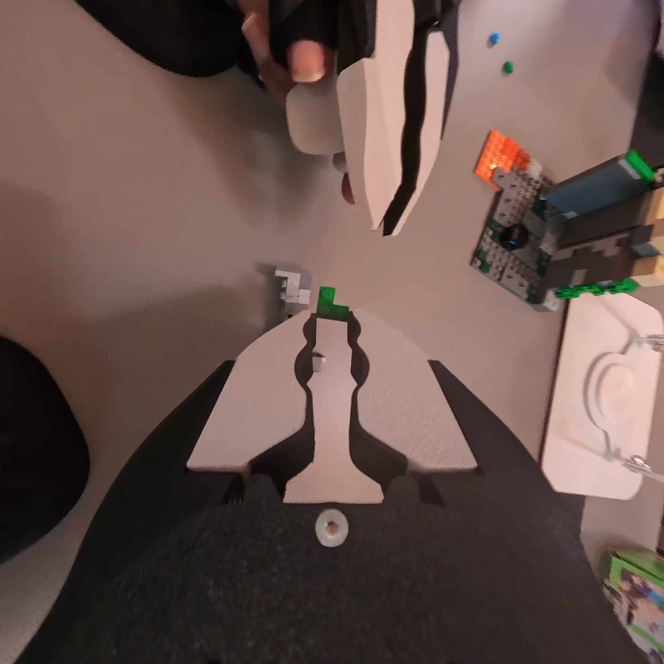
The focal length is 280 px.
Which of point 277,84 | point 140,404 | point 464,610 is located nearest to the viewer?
point 464,610

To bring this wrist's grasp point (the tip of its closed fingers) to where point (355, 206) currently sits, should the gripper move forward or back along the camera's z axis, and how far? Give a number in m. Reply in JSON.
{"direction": "forward", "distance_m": 0.078}

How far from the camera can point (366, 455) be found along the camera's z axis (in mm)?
71

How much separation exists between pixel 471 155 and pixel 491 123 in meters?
0.042

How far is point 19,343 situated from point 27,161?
0.104 metres

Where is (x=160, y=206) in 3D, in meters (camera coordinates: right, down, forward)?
(-0.110, -0.081, 0.179)

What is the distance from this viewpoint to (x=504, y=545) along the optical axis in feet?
0.156

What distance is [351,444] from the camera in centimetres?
7.6

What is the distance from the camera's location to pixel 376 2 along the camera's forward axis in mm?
90

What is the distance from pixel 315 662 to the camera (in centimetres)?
3.6

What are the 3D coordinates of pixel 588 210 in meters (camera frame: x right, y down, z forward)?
(0.243, -0.115, 0.264)

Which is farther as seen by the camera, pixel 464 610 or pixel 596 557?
pixel 596 557

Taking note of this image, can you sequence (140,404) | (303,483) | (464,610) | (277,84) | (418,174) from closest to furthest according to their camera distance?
(464,610) → (418,174) → (277,84) → (140,404) → (303,483)

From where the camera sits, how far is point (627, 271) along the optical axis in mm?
214

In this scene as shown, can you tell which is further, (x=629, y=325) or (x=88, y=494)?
(x=629, y=325)

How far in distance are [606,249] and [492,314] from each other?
0.328ft

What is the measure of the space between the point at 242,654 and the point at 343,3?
0.166 m

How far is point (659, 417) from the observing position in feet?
1.127

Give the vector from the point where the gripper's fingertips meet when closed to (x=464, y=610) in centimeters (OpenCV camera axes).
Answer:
(1.9, 4.9, -10.4)

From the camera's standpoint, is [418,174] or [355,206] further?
[355,206]

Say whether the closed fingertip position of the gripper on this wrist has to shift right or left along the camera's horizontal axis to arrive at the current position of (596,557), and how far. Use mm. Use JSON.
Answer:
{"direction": "right", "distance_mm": 291}

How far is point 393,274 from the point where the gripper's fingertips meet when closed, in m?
0.109

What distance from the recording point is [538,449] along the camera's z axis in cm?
28.1

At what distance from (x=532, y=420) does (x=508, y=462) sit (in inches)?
10.83

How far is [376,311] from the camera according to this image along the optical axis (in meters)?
0.227

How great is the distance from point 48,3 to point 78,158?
88mm

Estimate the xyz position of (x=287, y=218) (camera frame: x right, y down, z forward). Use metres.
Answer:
(-0.033, -0.084, 0.205)
